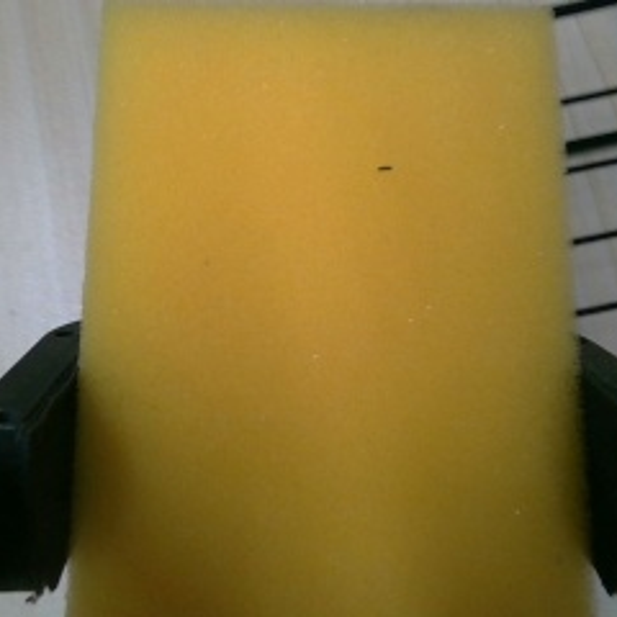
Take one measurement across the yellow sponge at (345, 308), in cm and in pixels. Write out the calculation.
True size ≈ 6.8 cm
Opposite edges: (86, 308), (572, 308)
Size in the image = 572 - 86 = 486 px
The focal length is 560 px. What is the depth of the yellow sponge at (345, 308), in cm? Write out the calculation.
Distance = focal length * true size / size in the image = 560 * 6.8 / 486 = 7.8 cm
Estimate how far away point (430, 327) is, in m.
0.074
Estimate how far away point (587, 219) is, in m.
0.168
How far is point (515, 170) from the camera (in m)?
0.078
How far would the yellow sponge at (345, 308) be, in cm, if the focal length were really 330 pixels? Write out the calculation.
Distance = focal length * true size / size in the image = 330 * 6.8 / 486 = 4.6 cm
